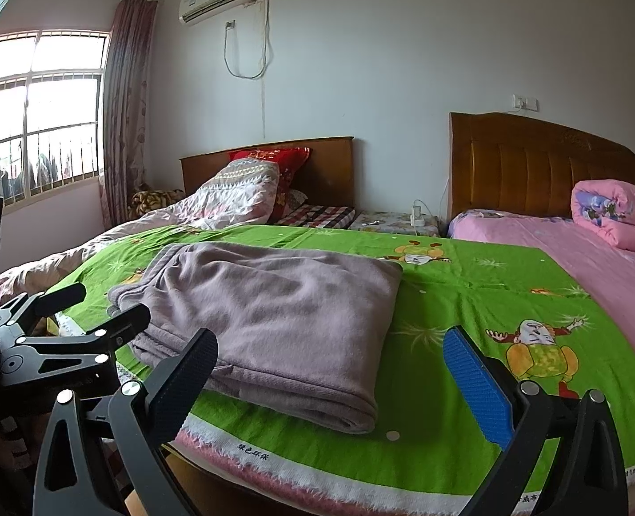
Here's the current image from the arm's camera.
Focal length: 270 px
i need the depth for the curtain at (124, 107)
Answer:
1.61 metres
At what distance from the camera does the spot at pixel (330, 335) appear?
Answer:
0.20 metres
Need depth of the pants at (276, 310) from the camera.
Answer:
0.24 metres
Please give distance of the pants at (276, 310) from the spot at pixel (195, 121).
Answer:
2.24 metres
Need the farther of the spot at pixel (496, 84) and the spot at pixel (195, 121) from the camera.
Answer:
The spot at pixel (195, 121)
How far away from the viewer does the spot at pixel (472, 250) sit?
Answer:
0.49 metres
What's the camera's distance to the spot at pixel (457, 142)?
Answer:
1.34 metres
